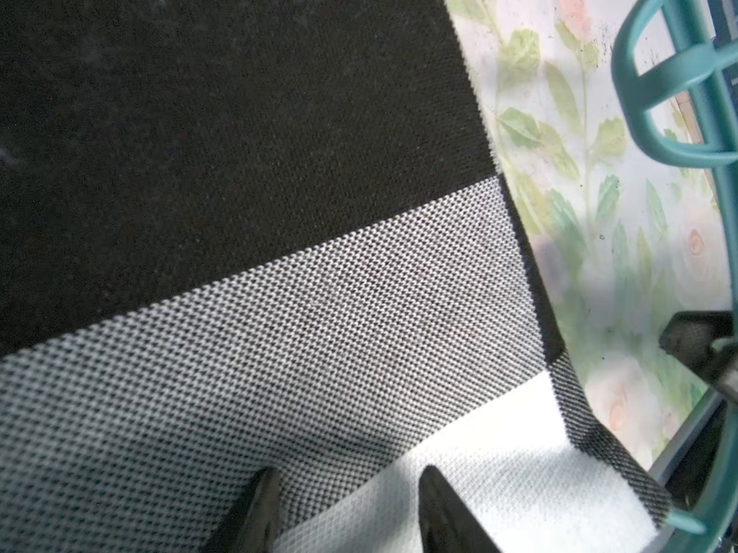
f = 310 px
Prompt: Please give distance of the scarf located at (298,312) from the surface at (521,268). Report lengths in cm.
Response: 9.0 centimeters

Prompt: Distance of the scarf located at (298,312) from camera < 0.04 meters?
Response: no

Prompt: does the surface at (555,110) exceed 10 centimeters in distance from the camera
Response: yes

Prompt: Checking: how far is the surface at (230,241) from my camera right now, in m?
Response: 0.079 meters

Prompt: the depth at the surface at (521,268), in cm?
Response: 12.5 centimeters

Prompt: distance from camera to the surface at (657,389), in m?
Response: 0.241 meters

